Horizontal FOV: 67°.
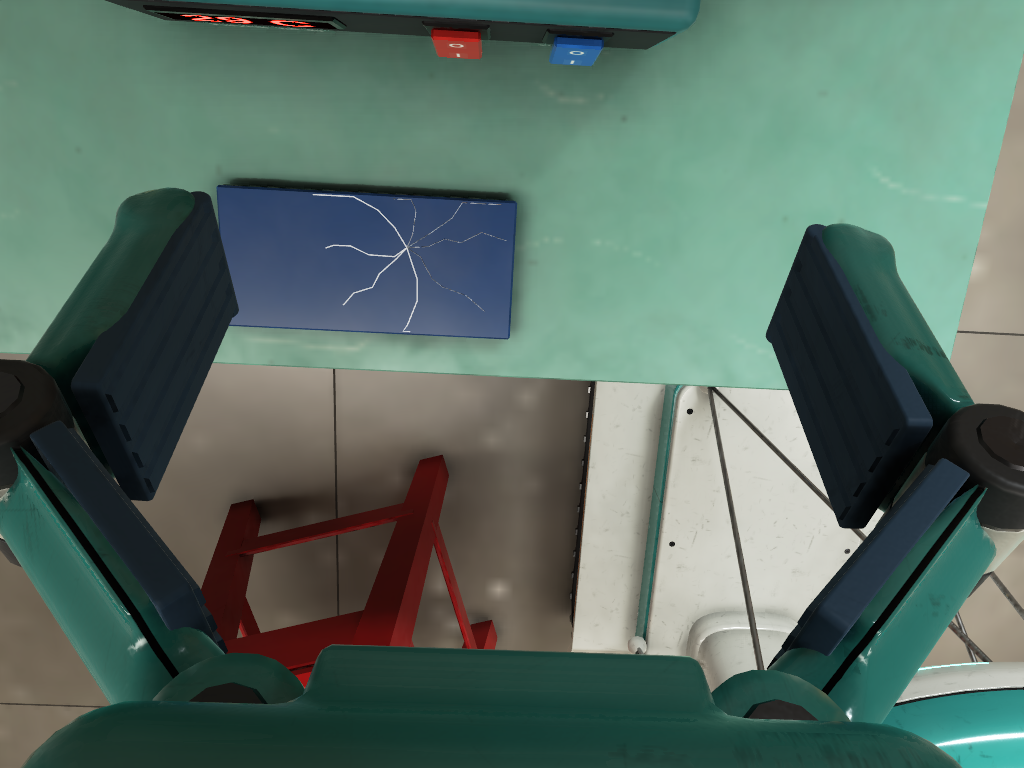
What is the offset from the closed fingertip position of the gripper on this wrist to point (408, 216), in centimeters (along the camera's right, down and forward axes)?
(-5.2, -6.4, 25.7)

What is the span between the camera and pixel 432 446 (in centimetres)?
130.4

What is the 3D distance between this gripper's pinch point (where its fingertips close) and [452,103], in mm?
277

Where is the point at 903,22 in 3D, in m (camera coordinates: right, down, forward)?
(0.189, -0.175, 0.376)

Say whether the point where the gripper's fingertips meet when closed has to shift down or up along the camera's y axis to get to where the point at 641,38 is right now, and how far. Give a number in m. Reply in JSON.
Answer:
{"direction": "up", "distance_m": 0.124}

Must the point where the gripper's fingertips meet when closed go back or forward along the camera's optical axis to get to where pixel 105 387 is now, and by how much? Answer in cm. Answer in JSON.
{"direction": "back", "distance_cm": 4.0}

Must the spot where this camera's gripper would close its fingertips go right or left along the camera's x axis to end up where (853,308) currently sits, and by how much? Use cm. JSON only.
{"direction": "right", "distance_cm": 5.0}

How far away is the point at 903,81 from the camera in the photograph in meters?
0.384

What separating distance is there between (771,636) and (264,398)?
86.3 cm

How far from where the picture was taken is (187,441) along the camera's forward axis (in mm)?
1295

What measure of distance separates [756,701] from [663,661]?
0.041 ft

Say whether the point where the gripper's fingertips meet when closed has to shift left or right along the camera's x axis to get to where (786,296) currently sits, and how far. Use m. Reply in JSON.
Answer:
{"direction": "right", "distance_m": 0.048}

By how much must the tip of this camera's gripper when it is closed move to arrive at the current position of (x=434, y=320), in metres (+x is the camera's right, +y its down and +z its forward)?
(-0.040, -0.013, 0.274)

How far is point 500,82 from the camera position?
38.2 cm

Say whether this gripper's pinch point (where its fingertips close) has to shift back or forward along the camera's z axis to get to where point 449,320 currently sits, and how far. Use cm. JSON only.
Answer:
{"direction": "forward", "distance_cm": 27.4}

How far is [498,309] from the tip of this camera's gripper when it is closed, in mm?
273

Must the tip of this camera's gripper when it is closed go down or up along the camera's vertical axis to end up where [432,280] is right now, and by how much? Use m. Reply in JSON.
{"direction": "up", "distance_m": 0.033}

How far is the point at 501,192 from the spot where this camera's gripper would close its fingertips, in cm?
27.4

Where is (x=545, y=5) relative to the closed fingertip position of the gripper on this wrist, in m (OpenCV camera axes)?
(0.013, -0.123, 0.160)

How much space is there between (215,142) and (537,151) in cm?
16.1
